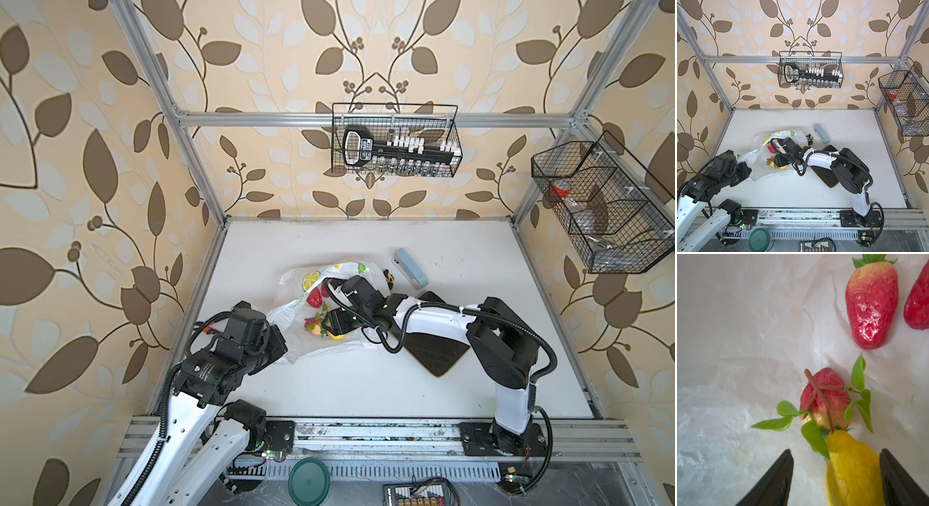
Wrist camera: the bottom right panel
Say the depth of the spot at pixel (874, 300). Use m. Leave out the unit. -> 0.112
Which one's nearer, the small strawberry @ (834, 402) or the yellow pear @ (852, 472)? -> yellow pear
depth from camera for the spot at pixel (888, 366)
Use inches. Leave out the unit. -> 5.2
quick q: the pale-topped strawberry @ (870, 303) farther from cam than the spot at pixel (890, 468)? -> Yep
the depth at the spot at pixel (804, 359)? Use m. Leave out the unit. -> 0.197
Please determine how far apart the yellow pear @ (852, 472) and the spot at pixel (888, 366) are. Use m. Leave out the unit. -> 0.101
